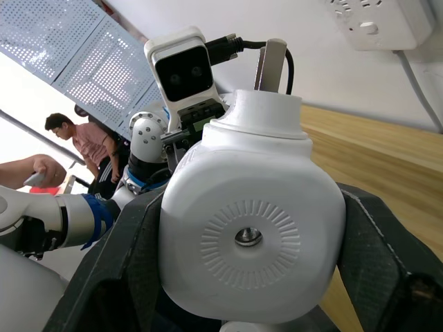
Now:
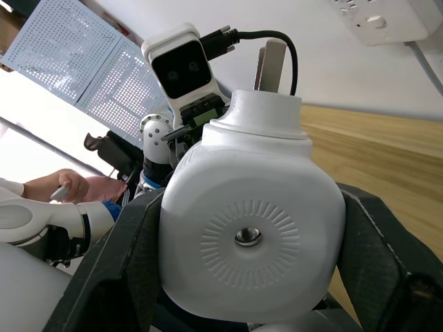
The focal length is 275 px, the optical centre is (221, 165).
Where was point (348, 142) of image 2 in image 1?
[329, 142]
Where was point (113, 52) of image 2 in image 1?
[95, 31]
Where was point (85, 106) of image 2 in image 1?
[63, 86]
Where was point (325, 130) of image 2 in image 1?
[308, 128]
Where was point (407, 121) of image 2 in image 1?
[387, 125]
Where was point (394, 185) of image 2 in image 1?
[370, 187]
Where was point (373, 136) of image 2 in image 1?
[354, 138]
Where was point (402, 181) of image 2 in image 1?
[378, 184]
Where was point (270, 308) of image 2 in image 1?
moved
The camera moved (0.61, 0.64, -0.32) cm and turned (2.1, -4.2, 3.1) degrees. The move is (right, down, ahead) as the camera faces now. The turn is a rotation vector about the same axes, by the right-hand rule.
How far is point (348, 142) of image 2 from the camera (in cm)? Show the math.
Same point in image 1: (329, 142)
Lens distortion: small
Without the rotation = (329, 142) rotated by (-2.1, 4.2, -3.1) degrees = (351, 145)
Shift in x = 351 - 348 = 3 px, too small to triangulate
Depth by eye: about 56.2 cm
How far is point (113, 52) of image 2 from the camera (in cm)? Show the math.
Same point in image 1: (95, 31)
Lens distortion: small
Without the rotation = (95, 31) rotated by (-2.1, 4.2, -3.1) degrees = (114, 53)
Shift in x = 114 - 113 = 1 px, too small to triangulate
Depth by eye: about 123.3 cm
